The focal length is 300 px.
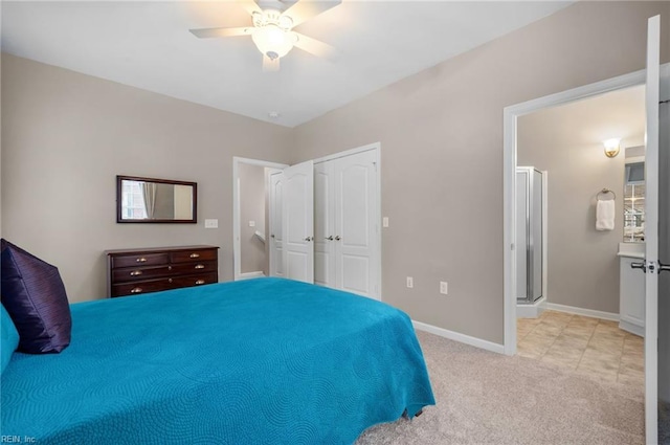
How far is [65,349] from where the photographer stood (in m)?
1.13

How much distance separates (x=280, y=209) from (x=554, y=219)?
4.18m

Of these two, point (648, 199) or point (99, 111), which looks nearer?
point (648, 199)

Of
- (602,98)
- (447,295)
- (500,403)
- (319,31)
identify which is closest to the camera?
(500,403)

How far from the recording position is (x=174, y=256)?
329cm

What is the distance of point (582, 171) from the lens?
12.4 ft

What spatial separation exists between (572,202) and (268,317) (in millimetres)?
4150

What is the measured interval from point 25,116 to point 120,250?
148 centimetres

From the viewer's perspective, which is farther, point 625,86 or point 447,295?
point 447,295

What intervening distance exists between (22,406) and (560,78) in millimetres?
3336

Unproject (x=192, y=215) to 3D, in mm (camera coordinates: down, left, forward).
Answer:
(-93, 1810, 3842)

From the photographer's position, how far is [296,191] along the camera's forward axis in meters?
4.57

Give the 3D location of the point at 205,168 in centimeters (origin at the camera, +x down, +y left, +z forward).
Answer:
(-71, 169, 397)

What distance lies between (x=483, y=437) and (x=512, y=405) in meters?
0.41

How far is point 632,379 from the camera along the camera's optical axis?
7.04 ft

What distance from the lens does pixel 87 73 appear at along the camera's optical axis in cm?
313

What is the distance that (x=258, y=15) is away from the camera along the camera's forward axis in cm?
204

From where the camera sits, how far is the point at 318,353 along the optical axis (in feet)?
4.06

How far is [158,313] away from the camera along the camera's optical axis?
5.26 feet

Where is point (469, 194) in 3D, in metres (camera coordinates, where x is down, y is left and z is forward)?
(-0.26, -1.25, 2.82)

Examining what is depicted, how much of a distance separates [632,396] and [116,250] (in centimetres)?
447

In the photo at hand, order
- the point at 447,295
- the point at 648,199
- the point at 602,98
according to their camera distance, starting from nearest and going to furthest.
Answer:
the point at 648,199, the point at 447,295, the point at 602,98

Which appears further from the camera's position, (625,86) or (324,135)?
(324,135)
